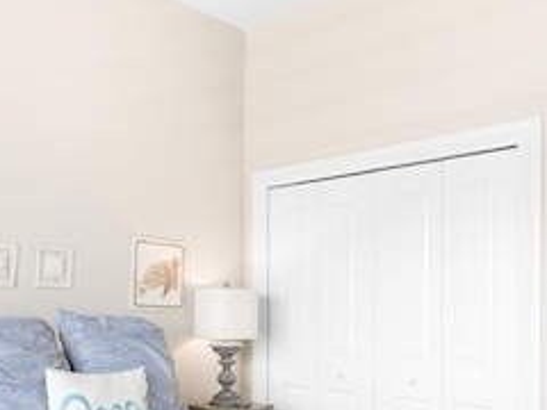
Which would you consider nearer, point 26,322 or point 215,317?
point 26,322

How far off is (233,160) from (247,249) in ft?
1.86

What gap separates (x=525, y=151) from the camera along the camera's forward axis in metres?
3.25

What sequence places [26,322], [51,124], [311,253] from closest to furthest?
[26,322] → [51,124] → [311,253]

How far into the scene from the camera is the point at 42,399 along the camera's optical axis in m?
2.30

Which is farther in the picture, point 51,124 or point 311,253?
point 311,253

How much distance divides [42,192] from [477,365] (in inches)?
89.1

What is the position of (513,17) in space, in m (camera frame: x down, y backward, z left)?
(-0.84, -3.36, -1.08)

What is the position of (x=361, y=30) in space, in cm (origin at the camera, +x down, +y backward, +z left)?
(-92, -388, -45)

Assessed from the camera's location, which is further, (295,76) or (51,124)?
(295,76)

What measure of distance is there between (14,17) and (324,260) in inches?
81.1

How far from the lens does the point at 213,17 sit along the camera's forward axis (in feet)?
13.8

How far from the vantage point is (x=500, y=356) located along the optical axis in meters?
3.18

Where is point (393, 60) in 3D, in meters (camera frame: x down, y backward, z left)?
(-0.73, -3.72, -0.61)

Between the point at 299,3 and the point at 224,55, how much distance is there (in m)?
0.54

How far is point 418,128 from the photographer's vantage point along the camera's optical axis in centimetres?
359

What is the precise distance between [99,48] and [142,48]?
30 cm

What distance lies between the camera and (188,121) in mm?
3976

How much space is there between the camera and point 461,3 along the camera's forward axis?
11.5ft

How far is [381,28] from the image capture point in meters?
3.79

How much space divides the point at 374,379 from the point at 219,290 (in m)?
0.98

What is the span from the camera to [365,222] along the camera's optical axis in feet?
12.3

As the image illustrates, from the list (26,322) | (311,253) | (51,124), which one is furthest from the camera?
(311,253)
